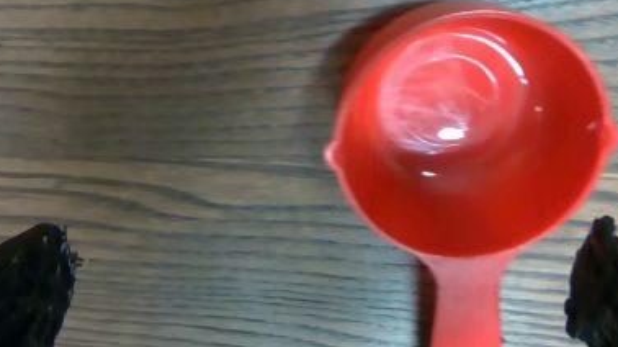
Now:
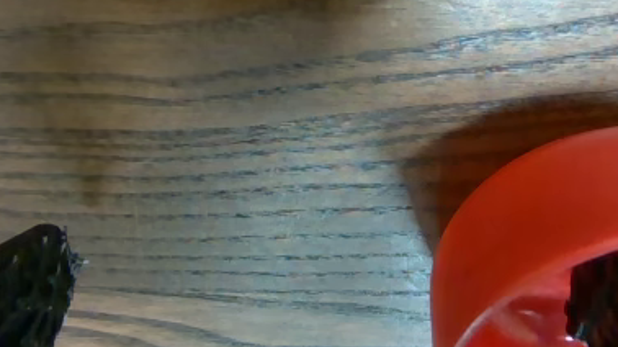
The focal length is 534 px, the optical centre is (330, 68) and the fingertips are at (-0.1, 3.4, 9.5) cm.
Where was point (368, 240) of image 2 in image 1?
[301, 112]
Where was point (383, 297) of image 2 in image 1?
[312, 159]
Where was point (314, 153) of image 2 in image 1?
[266, 45]
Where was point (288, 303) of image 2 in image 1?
[247, 166]
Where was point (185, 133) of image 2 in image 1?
[182, 32]
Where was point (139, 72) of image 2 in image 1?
out of view
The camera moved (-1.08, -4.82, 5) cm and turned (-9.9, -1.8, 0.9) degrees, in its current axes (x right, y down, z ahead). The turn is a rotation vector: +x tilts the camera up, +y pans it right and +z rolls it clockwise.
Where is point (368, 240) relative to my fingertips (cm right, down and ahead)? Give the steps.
In image 1: (301, 112)
Lens distortion: small
Without the rotation = (301, 112) rotated by (9.9, 1.8, -0.9) degrees = (318, 20)
Shift in y = 20 − 240 = -220 px
Pixels from centre = 20 − 68 = -48 px
Depth = (focal length × move down − pixels from centre × move ahead) ÷ shift = (534 × (-4.82) − (-48) × 5) ÷ (-220) = (-2573.88 − (-240)) ÷ (-220) = -2333.88 ÷ (-220) = 10.6 cm
Right of the camera = (x − centre x) × depth ÷ focal length = (368 − 330) × 10.6 ÷ 534 = 0.8 cm
Down from the camera = (y − centre y) × depth ÷ focal length = (240 − 68) × 10.6 ÷ 534 = 3.4 cm
From the fingertips = (right, down, depth) − fingertips = (0.8, 3.4, 10.6) − (-0.1, 3.4, 9.5) = (0.9, 0.0, 1.1) cm
Between the fingers? maybe
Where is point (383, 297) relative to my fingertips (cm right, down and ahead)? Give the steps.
In image 1: (312, 159)
Lens distortion: small
Without the rotation = (312, 159) rotated by (9.9, 1.8, -0.9) degrees = (330, 66)
Shift in y = 66 − 297 = -231 px
Pixels from centre = 66 − 68 = -2 px
Depth = (focal length × move down − pixels from centre × move ahead) ÷ shift = (534 × (-4.82) − (-2) × 5) ÷ (-231) = (-2573.88 − (-10)) ÷ (-231) = -2563.88 ÷ (-231) = 11.1 cm
Right of the camera = (x − centre x) × depth ÷ focal length = (383 − 330) × 11.1 ÷ 534 = 1.1 cm
Down from the camera = (y − centre y) × depth ÷ focal length = (297 − 68) × 11.1 ÷ 534 = 4.8 cm
From the fingertips = (right, down, depth) − fingertips = (1.1, 4.8, 11.1) − (-0.1, 3.4, 9.5) = (1.2, 1.4, 1.6) cm
Between the fingers? no
